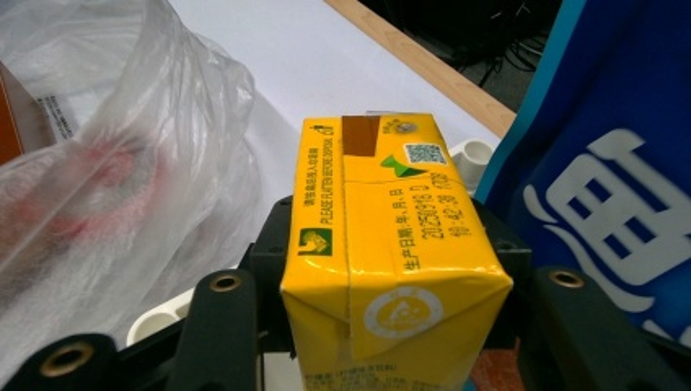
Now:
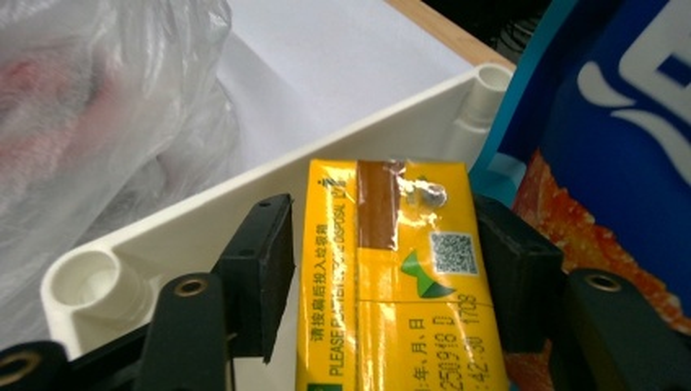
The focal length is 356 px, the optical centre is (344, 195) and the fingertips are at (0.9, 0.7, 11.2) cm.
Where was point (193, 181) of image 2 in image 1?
[223, 235]
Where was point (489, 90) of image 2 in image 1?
[473, 163]
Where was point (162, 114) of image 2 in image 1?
[204, 191]
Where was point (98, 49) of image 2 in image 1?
[161, 151]
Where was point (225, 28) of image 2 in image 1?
[250, 100]
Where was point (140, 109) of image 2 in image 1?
[189, 191]
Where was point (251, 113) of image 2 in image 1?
[270, 164]
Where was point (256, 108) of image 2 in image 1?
[275, 159]
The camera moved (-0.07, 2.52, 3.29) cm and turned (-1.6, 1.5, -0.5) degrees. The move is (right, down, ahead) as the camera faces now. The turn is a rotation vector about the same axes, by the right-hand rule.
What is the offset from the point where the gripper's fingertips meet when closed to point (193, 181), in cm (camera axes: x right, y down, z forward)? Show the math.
Same point in image 1: (223, 235)
Lens distortion: small
Corrected for the turn = (223, 235) rotated by (1.6, -1.5, 0.5) degrees = (213, 224)
Shift in y = 224 − 181 = 43 px
Pixels from centre = 224 − 195 = 29 px
Depth = (focal length × move down − pixels from centre × move ahead) ÷ shift = (356 × 2.52 − 29 × 3.29) ÷ 43 = (897.12 − 95.41) ÷ 43 = 801.71 ÷ 43 = 18.6 cm
Right of the camera = (x − centre x) × depth ÷ focal length = (193 − 344) × 18.6 ÷ 356 = -7.9 cm
Down from the camera = (y − centre y) × depth ÷ focal length = (181 − 195) × 18.6 ÷ 356 = -0.7 cm
Offset = (right, down, depth) − fingertips = (-7.9, -0.7, 18.6) − (0.9, 0.7, 11.2) = (-8.8, -1.4, 7.4) cm
Would the fingertips close on that exact spot? no
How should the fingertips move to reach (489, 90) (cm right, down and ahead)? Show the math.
Same point in image 1: (473, 163)
Lens distortion: small
Corrected for the turn = (473, 163) rotated by (1.6, -1.5, 0.5) degrees = (463, 154)
Shift in y = 154 − 90 = 64 px
Pixels from centre = 154 − 195 = -41 px
Depth = (focal length × move down − pixels from centre × move ahead) ÷ shift = (356 × 2.52 − (-41) × 3.29) ÷ 64 = (897.12 − (-134.89)) ÷ 64 = 1032.01 ÷ 64 = 16.1 cm
Right of the camera = (x − centre x) × depth ÷ focal length = (489 − 344) × 16.1 ÷ 356 = 6.6 cm
Down from the camera = (y − centre y) × depth ÷ focal length = (90 − 195) × 16.1 ÷ 356 = -4.7 cm
Offset = (right, down, depth) − fingertips = (6.6, -4.7, 16.1) − (0.9, 0.7, 11.2) = (5.7, -5.4, 4.9) cm
Would the fingertips close on that exact spot? no
